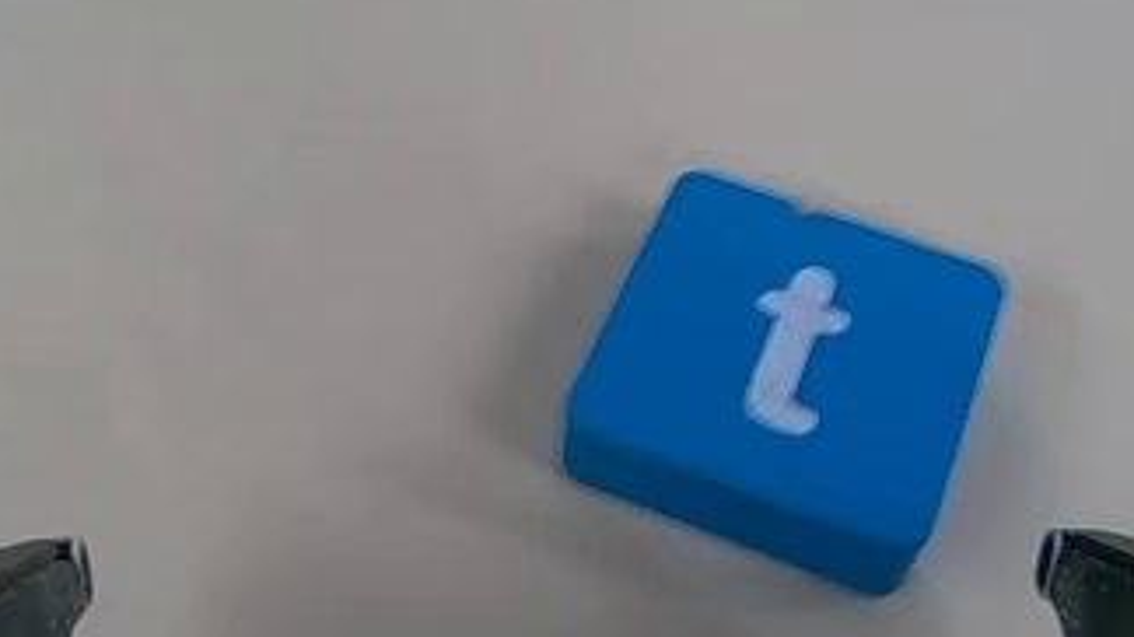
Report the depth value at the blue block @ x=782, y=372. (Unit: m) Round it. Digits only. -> 0.13
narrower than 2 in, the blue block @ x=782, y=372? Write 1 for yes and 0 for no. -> 1
